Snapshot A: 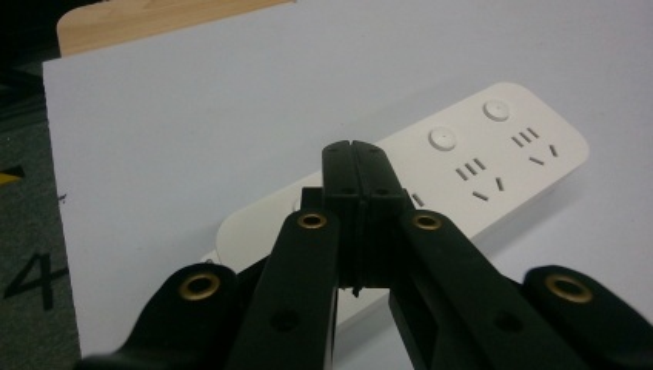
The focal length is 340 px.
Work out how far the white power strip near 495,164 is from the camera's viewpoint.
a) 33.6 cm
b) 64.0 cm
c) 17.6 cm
c)
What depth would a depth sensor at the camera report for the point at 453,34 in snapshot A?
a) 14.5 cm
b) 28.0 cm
b)
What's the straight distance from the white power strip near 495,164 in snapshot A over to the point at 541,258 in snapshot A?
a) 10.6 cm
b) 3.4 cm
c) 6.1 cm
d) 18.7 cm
c)
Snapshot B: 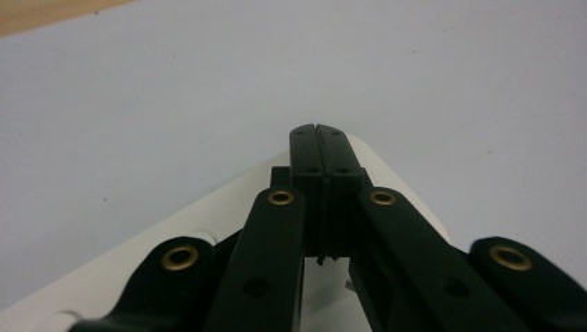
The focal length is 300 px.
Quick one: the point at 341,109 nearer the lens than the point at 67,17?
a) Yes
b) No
a)
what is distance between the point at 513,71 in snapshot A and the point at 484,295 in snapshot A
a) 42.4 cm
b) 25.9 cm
b)
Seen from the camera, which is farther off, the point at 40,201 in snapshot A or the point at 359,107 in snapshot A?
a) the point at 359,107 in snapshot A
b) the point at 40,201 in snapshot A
b)
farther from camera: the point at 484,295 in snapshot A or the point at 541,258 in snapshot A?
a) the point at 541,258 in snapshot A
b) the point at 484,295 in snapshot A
a)
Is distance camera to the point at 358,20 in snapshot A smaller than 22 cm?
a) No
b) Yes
a)
